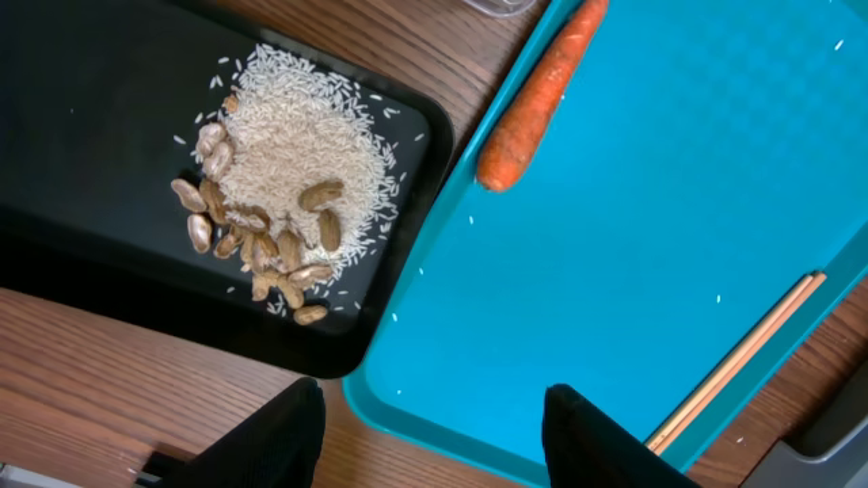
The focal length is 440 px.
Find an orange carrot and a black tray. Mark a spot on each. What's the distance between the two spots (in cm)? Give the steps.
Orange carrot: pixel (520, 130), depth ≈ 25.4 cm
Black tray: pixel (110, 67), depth ≈ 24.5 cm
Gap in the image plane ≈ 23.4 cm
Depth gap = 25.4 − 24.5 = 0.9 cm
Total distance = √(gap in the image plane² + depth gap²) = √(23.4² + 0.9²) = 23.4 cm
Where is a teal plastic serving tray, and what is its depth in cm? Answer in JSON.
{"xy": [592, 279], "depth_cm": 31.6}
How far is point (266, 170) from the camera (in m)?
0.27
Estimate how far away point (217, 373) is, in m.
0.32
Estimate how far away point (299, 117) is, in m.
0.26
